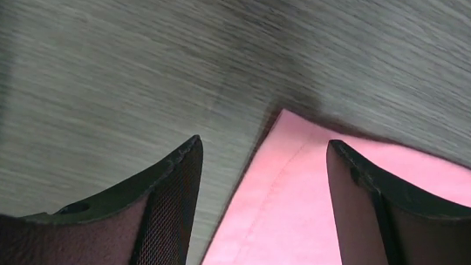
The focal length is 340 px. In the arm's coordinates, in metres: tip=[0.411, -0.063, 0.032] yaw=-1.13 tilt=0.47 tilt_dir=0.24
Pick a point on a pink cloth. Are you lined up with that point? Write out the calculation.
Pink cloth: pixel (272, 256)
Going straight down, the gripper lands at: (264, 130)
Gap right in the image ≈ 0.005 m
Gap up in the image ≈ -0.088 m
Image right, in the arm's axes = (cos(yaw), sin(yaw)) = (cos(-1.13), sin(-1.13)) = (0.427, -0.904)
Image up, in the arm's axes = (-sin(yaw), cos(yaw)) = (0.904, 0.427)
Move = gap right · image right + gap up · image up = 0.005 · (0.427, -0.904) + (-0.088) · (0.904, 0.427) = (-0.077, -0.042) m
Goal = tip + move = (0.411, -0.063) + (-0.077, -0.042) = (0.334, -0.105) m
Distance to move = √((-0.077)² + (-0.042)²) = 0.088 m
Lined up (within 0.02 m)? 0.088 ≥ 0.02, so no
